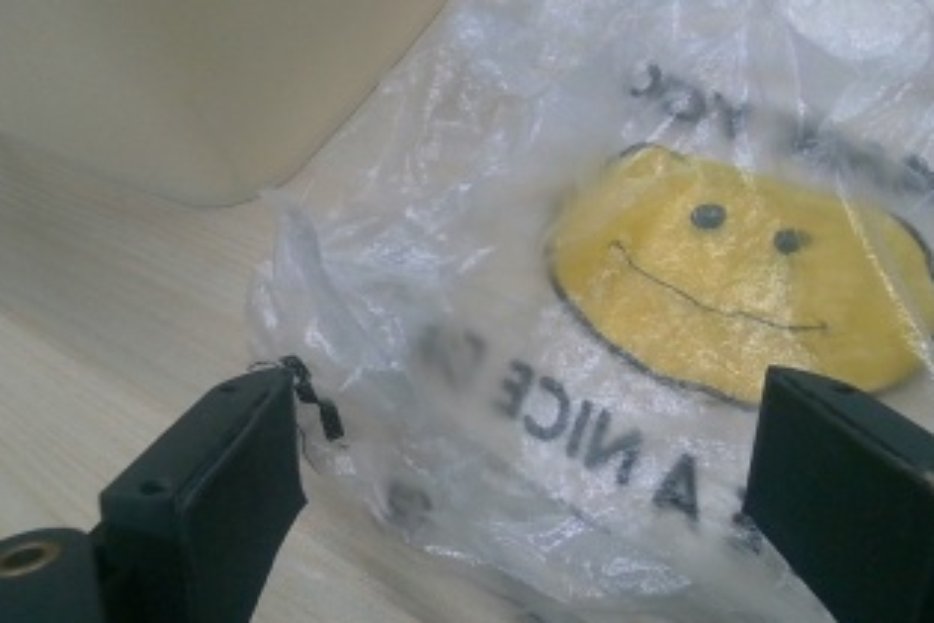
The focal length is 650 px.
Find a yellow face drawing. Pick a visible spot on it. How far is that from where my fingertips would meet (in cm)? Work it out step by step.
Where the fingertips would meet: pixel (515, 393), depth ≈ 11.2 cm
Yellow face drawing: pixel (733, 274), depth ≈ 15.1 cm
Ahead = object depth − fingertip depth = 15.1 − 11.2 = 3.9 cm
Right of the fingertips ≈ 5.4 cm
Down from the fingertips ≈ -2.6 cm
Total distance = √(ahead² + right² + down²) = √(3.9² + 5.4² + (-2.6)²) = 7.2 cm
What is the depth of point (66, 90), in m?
0.18
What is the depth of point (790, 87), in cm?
18.5
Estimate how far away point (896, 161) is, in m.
0.17
